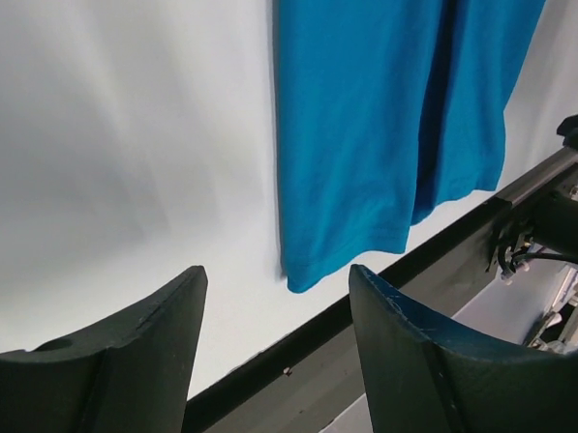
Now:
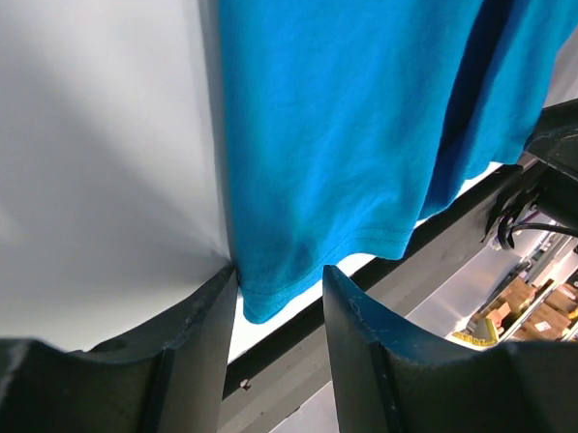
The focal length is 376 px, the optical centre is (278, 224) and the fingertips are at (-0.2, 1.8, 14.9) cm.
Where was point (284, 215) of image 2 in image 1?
[315, 204]
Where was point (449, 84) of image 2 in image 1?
[417, 120]
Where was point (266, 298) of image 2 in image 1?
[305, 269]
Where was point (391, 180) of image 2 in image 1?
[387, 189]
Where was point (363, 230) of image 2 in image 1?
[372, 229]
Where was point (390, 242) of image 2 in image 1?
[393, 238]
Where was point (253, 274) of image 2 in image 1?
[296, 248]
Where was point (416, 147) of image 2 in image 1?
[402, 163]
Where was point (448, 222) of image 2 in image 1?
[450, 246]
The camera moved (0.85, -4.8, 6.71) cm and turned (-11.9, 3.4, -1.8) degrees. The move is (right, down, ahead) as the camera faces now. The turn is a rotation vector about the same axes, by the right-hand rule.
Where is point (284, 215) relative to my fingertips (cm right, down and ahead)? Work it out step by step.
Match in image 1: (315, 204)
Lens distortion: small
Corrected for the turn = (315, 204) rotated by (11.9, -3.4, 1.8) degrees = (295, 125)
Parallax in y = 125 - 215 = -90 px
Pixels from centre = 125 - 224 = -99 px
Depth = (focal length × move down - pixels from centre × move ahead) / parallax = (376 × (-4.8) - (-99) × 6.71) / (-90) = (-1804.8 - (-664.29)) / (-90) = -1140.51 / (-90) = 12.7 cm
Right of the camera = (x - centre x) × depth / focal length = (284 - 278) × 12.7 / 376 = 0.2 cm
Down from the camera = (y - centre y) × depth / focal length = (215 - 224) × 12.7 / 376 = -0.3 cm
Offset = (right, down, depth) - fingertips = (0.2, -0.3, 12.7) - (-0.2, 1.8, 14.9) = (0.4, -2.1, -2.2) cm
Is that point where the fingertips would close? no
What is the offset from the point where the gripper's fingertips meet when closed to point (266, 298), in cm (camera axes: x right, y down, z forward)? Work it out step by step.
Match in image 1: (305, 269)
Lens distortion: small
Corrected for the turn = (305, 269) rotated by (11.9, -3.4, 1.8) degrees = (282, 191)
Parallax in y = 191 - 298 = -107 px
Pixels from centre = 191 - 224 = -33 px
Depth = (focal length × move down - pixels from centre × move ahead) / parallax = (376 × (-4.8) - (-33) × 6.71) / (-107) = (-1804.8 - (-221.43)) / (-107) = -1583.37 / (-107) = 14.8 cm
Right of the camera = (x - centre x) × depth / focal length = (266 - 278) × 14.8 / 376 = -0.5 cm
Down from the camera = (y - centre y) × depth / focal length = (298 - 224) × 14.8 / 376 = 2.9 cm
Offset = (right, down, depth) - fingertips = (-0.5, 2.9, 14.8) - (-0.2, 1.8, 14.9) = (-0.3, 1.1, -0.1) cm
Is that point where the fingertips would close? yes
